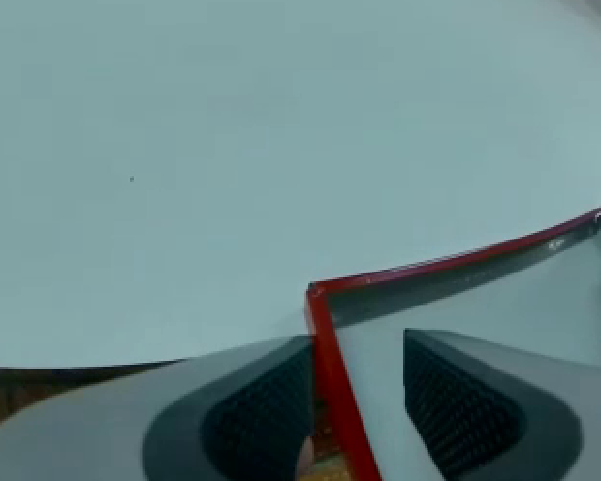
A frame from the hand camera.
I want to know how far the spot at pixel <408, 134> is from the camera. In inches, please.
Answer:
8.9
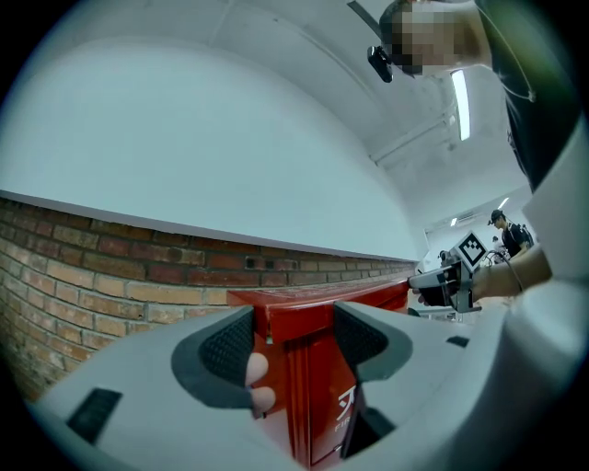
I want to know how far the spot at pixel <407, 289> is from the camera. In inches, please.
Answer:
8.2
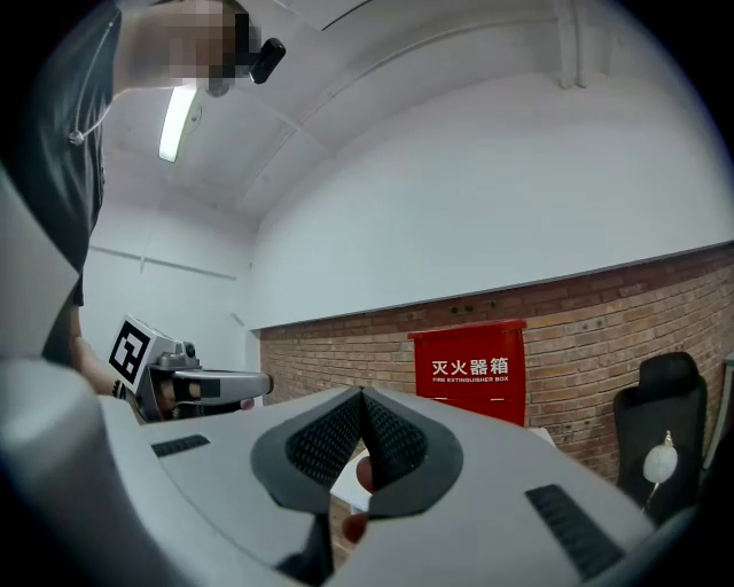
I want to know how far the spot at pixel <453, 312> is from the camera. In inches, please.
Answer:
34.0
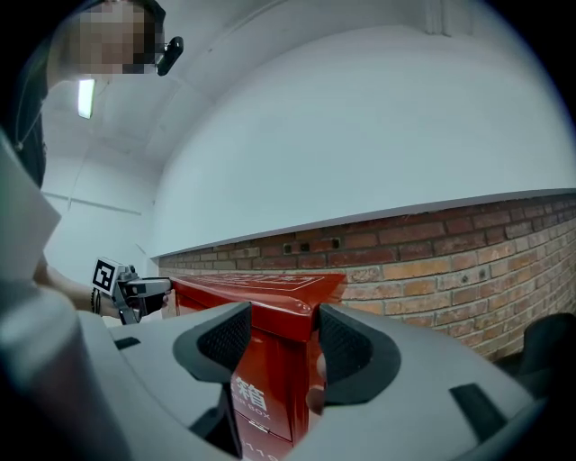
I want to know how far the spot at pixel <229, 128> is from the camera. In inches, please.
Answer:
30.0
